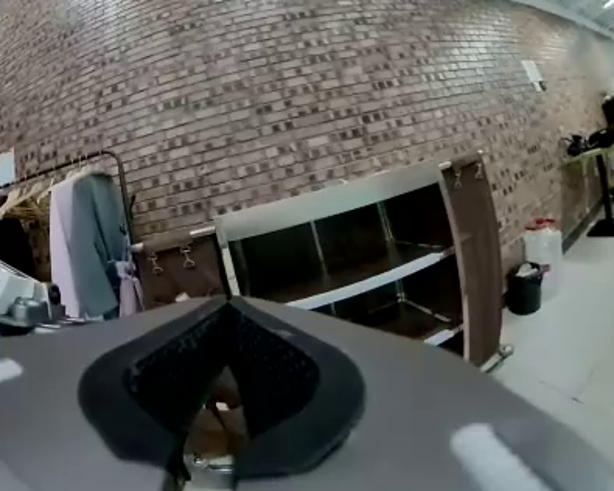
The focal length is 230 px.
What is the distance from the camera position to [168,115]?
97.5 cm

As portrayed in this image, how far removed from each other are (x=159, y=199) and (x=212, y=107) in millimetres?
581

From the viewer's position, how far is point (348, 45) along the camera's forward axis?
1.147 m

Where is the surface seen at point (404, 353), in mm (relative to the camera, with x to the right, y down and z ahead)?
(31, 34, 75)

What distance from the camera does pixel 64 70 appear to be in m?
0.718

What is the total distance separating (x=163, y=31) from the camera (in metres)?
0.866

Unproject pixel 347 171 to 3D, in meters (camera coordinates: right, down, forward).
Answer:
(0.224, -0.377, 1.231)

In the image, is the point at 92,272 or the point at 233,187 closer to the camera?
the point at 92,272

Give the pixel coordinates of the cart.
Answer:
[362, 254]

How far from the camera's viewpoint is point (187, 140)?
1022 mm

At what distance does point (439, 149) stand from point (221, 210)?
1.321 meters

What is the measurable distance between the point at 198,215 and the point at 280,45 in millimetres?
1102

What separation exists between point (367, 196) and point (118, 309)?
3.265 feet

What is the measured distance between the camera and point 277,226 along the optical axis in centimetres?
68.5

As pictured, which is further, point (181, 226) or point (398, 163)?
point (398, 163)

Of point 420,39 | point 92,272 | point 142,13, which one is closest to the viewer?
point 92,272

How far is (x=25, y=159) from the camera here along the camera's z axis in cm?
76.0

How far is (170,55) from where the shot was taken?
90.9 cm
